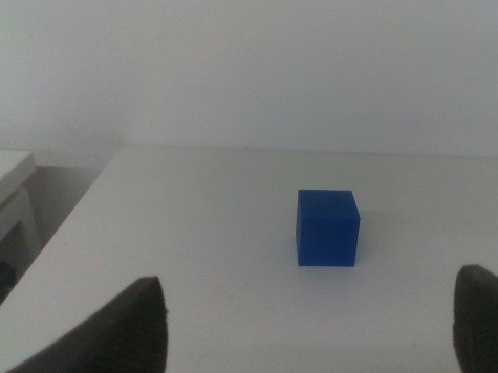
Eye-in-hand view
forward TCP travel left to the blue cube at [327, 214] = 25.7 cm
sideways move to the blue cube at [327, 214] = 2.0 cm right
